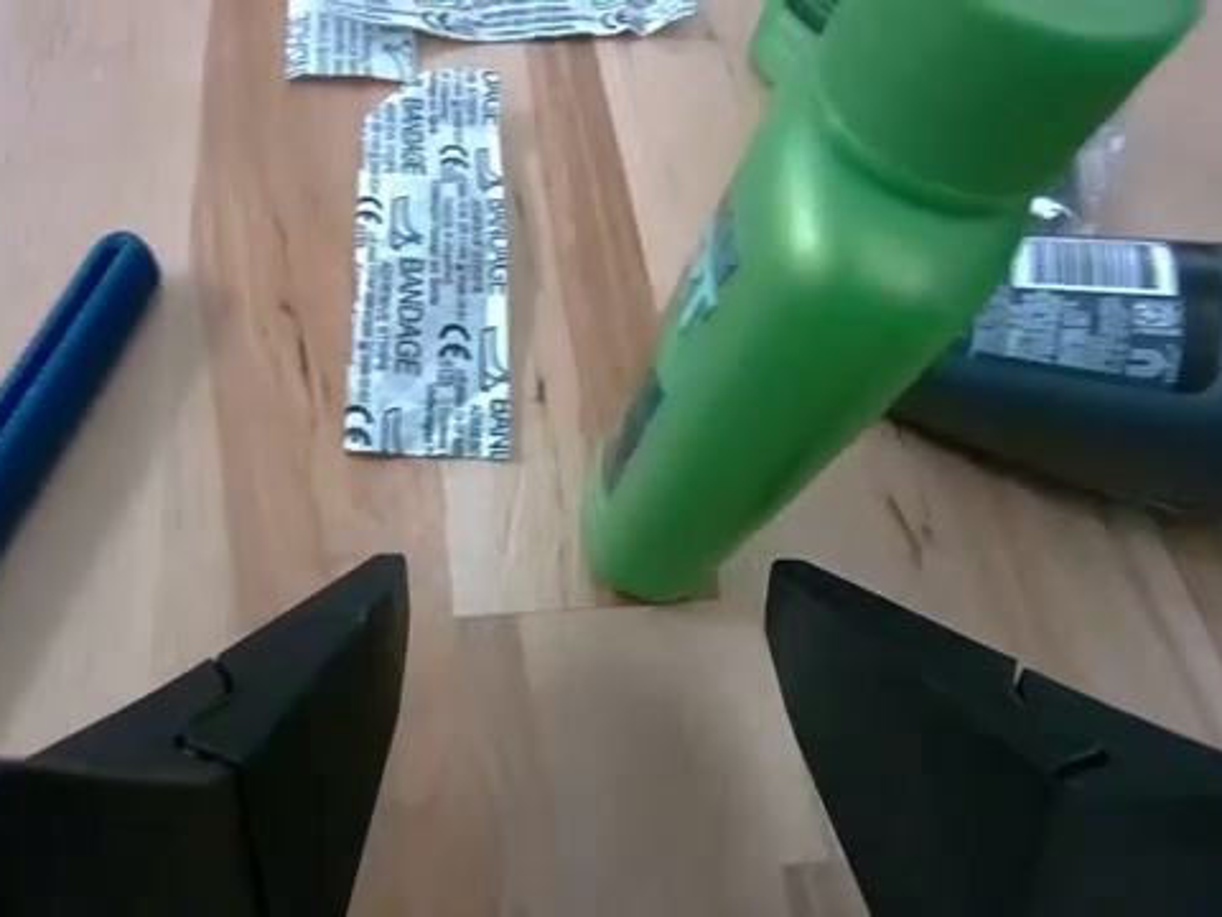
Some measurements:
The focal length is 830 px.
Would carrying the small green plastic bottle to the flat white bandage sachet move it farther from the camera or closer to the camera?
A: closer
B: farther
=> B: farther
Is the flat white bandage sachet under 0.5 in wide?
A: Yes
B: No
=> B: No
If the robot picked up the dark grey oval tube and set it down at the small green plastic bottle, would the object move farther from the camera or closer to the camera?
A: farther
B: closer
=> B: closer
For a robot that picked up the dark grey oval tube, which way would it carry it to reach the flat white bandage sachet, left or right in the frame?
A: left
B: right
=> A: left
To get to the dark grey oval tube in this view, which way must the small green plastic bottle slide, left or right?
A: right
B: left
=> A: right
